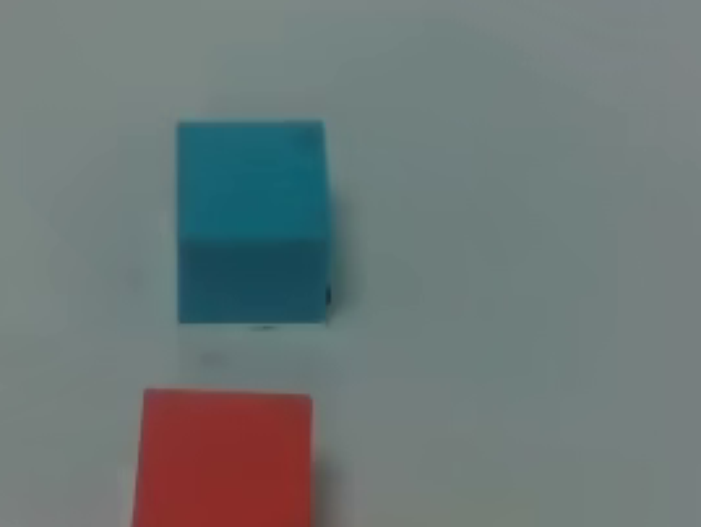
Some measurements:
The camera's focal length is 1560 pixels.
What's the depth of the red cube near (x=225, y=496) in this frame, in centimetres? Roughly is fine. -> 36 cm
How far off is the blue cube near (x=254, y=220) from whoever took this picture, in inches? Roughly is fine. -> 16 in
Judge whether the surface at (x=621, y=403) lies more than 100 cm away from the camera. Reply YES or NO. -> NO
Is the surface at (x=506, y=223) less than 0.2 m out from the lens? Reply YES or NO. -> NO
